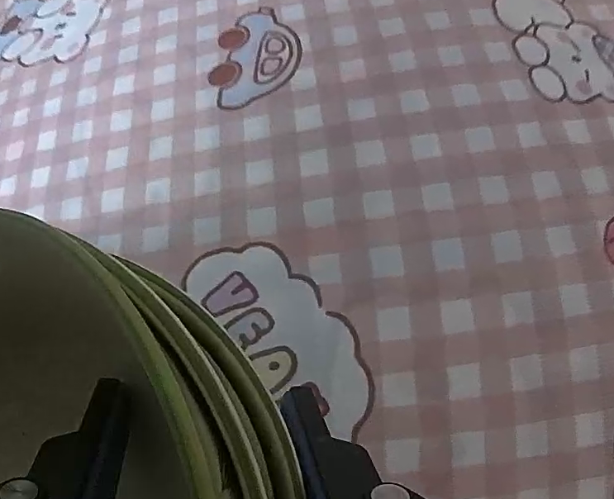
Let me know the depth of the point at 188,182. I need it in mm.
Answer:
The depth is 223 mm.
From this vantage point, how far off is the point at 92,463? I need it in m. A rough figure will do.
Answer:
Roughly 0.08 m from the viewpoint.
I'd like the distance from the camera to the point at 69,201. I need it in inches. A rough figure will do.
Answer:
The point at 69,201 sits about 9 in away.
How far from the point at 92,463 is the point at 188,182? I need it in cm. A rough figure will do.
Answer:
My estimate is 16 cm.
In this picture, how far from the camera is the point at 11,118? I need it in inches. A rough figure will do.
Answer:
It's roughly 10 in from the lens.
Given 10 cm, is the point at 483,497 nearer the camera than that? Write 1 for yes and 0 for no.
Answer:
0
